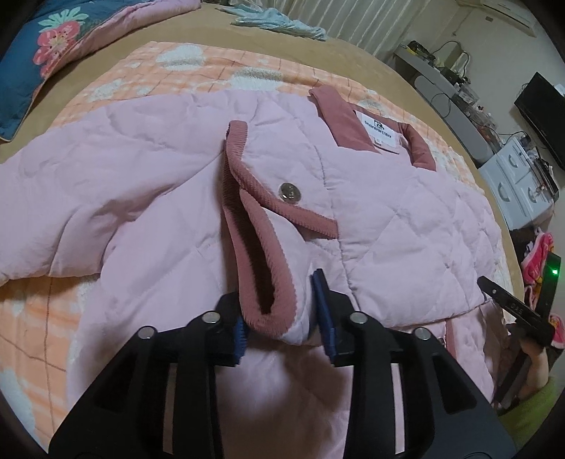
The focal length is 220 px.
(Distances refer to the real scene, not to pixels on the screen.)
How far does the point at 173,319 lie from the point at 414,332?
0.108 metres

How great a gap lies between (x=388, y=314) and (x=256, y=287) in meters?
0.083

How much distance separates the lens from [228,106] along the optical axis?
0.633ft

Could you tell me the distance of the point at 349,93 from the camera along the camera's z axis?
378mm

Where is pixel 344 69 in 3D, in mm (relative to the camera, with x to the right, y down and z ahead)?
(188, -470, 515)

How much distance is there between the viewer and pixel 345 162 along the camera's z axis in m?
0.152

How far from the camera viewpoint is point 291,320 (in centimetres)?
7.7

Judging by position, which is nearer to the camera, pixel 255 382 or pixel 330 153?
pixel 255 382

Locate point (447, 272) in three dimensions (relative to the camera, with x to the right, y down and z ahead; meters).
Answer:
(0.132, 0.038, 0.134)

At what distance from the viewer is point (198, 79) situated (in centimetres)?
25.0

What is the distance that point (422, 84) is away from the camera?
1455 mm

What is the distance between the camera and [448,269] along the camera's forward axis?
13.5 centimetres

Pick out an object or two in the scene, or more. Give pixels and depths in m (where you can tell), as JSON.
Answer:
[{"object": "ribbed rose cuff", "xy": [261, 268], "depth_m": 0.098}, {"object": "pink quilted jacket", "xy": [148, 184], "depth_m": 0.116}, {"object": "white label", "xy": [380, 132], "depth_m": 0.290}, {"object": "tan bed", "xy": [371, 60], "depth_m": 0.886}, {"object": "blue floral pillow", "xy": [38, 64]}, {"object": "silver snap button", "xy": [290, 193], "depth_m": 0.125}]

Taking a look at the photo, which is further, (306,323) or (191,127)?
(191,127)

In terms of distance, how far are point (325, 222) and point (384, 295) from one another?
0.057m

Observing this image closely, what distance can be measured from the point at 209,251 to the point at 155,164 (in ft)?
0.237

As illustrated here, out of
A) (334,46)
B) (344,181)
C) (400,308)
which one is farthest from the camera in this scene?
(334,46)

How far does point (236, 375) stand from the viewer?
3.38 inches
